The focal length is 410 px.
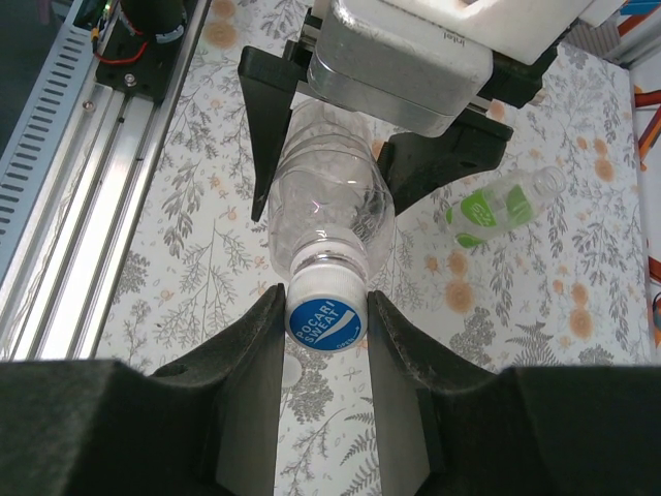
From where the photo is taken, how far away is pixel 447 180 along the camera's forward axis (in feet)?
0.64

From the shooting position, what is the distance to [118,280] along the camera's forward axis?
395 mm

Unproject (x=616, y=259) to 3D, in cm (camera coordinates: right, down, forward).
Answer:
(42.8, 2.0, 60.7)

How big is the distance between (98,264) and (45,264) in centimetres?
4.4

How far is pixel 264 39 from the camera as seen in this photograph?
514 millimetres

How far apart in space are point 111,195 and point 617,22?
879 millimetres

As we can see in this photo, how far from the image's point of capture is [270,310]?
0.391 ft

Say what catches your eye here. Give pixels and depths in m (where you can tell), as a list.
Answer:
- green band (481, 208)
- aluminium rail (62, 186): 0.399 m
- blue-topped bottle cap (325, 322): 0.136 m

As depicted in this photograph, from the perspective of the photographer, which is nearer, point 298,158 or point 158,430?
point 158,430

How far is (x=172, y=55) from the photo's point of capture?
459mm

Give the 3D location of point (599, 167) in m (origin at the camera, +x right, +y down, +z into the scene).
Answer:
(0.429, -0.126, 0.647)

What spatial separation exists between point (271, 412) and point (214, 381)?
4.9cm

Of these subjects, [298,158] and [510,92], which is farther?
[298,158]

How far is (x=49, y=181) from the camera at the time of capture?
0.40 meters

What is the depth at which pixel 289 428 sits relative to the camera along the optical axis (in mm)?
408

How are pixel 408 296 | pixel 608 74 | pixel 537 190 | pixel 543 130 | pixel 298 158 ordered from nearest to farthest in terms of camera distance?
pixel 298 158, pixel 537 190, pixel 408 296, pixel 543 130, pixel 608 74

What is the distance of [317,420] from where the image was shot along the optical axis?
1.371ft

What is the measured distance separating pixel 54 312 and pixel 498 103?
0.63m
